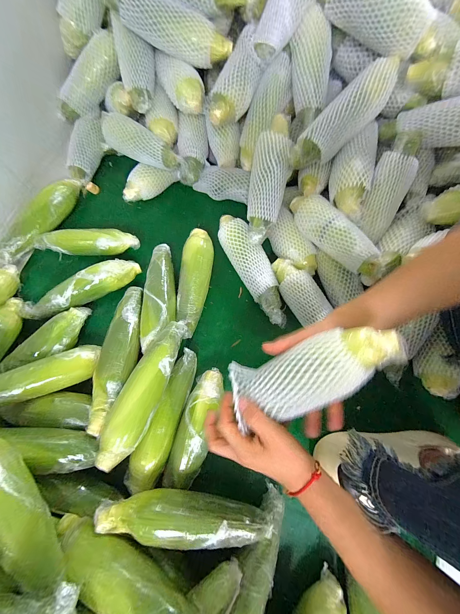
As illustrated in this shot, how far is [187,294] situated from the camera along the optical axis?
0.471 m

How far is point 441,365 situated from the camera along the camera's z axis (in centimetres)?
43.4

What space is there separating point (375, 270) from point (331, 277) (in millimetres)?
89

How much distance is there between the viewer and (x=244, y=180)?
55.9 centimetres

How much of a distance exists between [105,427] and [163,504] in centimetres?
13.8

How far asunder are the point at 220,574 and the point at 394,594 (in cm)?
22.3

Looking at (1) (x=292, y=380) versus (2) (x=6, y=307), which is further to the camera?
(2) (x=6, y=307)

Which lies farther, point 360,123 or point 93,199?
point 93,199

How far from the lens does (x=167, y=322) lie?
45.2 cm

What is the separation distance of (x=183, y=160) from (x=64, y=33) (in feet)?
1.211

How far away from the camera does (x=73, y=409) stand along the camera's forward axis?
405 millimetres

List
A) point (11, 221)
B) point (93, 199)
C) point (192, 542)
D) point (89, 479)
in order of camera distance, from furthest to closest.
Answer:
point (93, 199), point (11, 221), point (89, 479), point (192, 542)

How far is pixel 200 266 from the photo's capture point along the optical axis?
48.4 cm

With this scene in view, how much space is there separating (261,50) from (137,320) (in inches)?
22.13

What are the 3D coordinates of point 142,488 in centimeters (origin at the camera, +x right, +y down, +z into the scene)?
(-13.8, 28.5, 37.2)

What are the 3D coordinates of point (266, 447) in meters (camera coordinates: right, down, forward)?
(0.042, 0.159, 0.268)

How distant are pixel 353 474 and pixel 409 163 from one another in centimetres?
50.4

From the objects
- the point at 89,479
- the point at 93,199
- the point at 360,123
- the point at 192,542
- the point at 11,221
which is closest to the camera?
the point at 192,542

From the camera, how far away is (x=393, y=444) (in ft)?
1.305

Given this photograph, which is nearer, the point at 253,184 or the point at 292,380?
the point at 292,380

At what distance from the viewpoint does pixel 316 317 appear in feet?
1.517

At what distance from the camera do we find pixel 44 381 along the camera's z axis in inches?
15.71

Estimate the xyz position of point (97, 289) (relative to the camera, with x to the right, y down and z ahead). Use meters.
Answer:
(-0.270, -0.036, 0.482)
